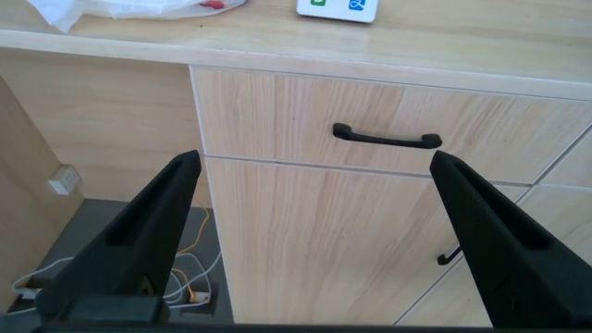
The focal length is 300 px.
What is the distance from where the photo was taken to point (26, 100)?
3.095ft

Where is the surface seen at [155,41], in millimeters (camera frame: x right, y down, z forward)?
(-132, -127, 286)

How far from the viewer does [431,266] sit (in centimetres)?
58.3

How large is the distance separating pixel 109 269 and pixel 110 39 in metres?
0.282

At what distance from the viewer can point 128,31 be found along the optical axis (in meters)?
0.292

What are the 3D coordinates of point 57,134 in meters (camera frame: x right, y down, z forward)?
(-0.815, -0.143, 1.041)

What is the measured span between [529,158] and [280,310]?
0.646m

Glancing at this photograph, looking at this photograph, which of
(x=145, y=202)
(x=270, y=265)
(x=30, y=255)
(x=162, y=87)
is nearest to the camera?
(x=145, y=202)

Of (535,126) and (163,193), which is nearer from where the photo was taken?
(163,193)

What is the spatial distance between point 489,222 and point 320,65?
0.235 meters

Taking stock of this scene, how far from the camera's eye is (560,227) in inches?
18.79

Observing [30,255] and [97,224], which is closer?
[30,255]

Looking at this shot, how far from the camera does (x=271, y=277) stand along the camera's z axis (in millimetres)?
644

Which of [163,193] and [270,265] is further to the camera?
[270,265]

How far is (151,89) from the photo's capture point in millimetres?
898

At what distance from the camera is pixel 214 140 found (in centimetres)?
36.3

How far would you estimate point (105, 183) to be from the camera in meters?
1.229

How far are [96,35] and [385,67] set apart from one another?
271 mm

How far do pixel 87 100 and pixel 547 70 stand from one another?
1102 millimetres

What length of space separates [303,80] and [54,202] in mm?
1232

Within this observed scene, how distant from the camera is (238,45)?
29.3 centimetres

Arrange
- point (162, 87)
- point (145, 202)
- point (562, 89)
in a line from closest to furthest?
point (145, 202), point (562, 89), point (162, 87)

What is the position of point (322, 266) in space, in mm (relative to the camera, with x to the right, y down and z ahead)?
(52, 179, 600)
